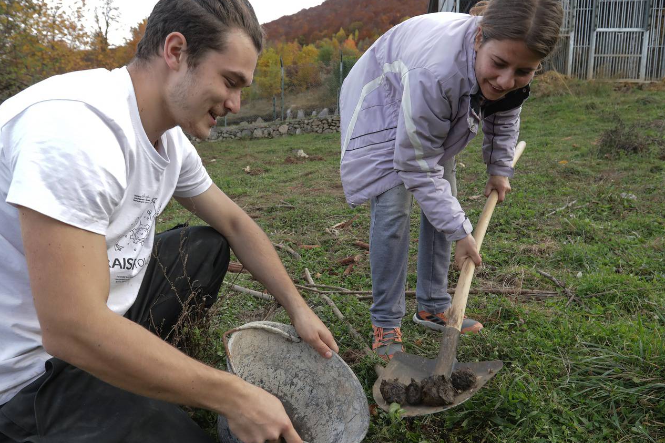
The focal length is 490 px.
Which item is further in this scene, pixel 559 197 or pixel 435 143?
pixel 559 197

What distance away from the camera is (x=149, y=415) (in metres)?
1.60

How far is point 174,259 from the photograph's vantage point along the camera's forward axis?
2.27 metres

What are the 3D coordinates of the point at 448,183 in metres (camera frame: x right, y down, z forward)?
(0.55, -0.18, 2.37)

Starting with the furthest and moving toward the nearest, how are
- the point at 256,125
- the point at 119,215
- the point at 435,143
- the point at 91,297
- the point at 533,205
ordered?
the point at 256,125, the point at 533,205, the point at 435,143, the point at 119,215, the point at 91,297

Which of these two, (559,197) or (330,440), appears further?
(559,197)

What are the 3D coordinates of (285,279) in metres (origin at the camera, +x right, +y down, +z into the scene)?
(-0.21, 0.26, 2.17)

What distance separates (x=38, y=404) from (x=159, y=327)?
831mm

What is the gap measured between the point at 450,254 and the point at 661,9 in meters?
17.3

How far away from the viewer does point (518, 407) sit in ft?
6.54

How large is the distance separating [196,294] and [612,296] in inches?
93.3

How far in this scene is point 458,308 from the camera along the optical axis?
2291 mm

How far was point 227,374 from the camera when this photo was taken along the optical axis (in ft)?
4.66

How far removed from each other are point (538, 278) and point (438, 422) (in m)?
1.68

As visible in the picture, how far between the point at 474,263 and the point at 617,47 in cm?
1671

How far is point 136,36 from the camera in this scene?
1822 centimetres

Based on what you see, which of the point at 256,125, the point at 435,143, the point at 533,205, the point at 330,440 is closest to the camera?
the point at 330,440

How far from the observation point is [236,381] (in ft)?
4.67

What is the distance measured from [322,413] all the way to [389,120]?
4.67 feet

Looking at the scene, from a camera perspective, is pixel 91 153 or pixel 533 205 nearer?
pixel 91 153

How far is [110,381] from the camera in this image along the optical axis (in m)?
1.31

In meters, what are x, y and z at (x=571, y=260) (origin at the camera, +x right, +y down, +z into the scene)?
(1.73, 0.29, 3.60)

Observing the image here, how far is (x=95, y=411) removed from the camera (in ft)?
4.99
